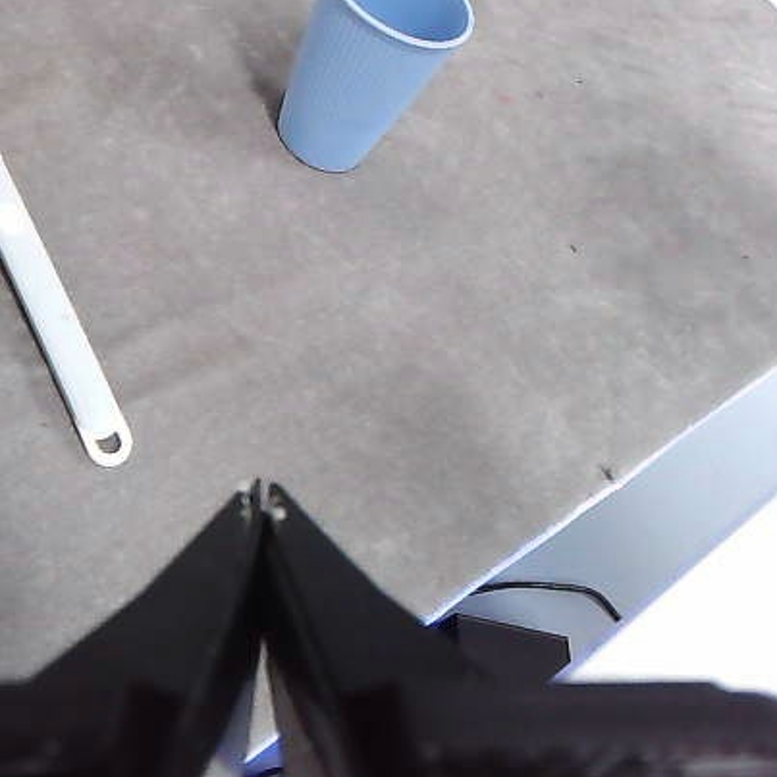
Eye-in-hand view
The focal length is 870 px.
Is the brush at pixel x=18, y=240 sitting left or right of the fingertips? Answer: Left
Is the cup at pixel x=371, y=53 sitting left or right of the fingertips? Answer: Right
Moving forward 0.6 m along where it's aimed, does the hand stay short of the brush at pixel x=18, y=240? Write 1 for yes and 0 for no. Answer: 0
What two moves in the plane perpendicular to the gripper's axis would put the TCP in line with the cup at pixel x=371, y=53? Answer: Right: 55 mm, up: 51 mm
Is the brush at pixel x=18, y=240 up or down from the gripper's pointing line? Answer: Down
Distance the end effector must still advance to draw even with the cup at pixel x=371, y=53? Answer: 347 mm
